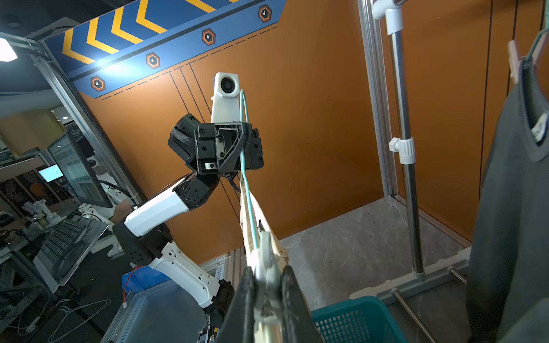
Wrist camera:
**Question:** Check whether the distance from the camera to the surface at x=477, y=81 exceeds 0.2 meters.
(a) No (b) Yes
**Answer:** b

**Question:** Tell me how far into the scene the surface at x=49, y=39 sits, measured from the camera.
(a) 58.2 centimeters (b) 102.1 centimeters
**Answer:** a

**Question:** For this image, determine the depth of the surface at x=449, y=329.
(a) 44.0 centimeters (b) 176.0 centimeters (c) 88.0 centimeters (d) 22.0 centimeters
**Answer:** a

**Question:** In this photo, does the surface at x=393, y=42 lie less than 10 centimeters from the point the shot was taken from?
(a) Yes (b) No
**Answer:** b

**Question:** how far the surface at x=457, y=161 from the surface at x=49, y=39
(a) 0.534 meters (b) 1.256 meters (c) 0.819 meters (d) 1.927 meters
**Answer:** b

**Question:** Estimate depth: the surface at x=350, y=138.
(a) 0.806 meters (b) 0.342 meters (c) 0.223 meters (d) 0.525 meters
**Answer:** a

